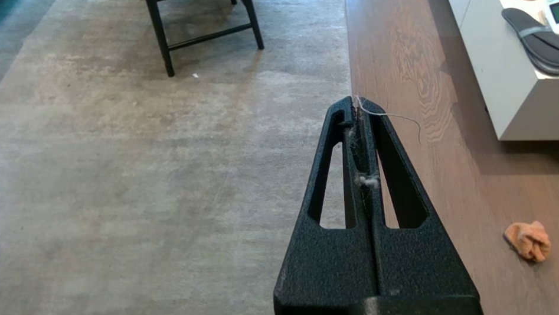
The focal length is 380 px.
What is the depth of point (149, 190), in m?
1.278
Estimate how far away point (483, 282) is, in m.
1.104
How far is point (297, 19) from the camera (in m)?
1.840
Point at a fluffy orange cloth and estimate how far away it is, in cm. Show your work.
Position in the image: (525, 235)
Opposite edges: (517, 251), (544, 227)
Size in pixels = sqrt((544 - 517)**2 + (251 - 227)**2) = 36 px
True size ~ 10.5 cm
Distance from the camera = focal length * true size / size in pixels = 380 * 10.5 / 36 = 110.8 cm
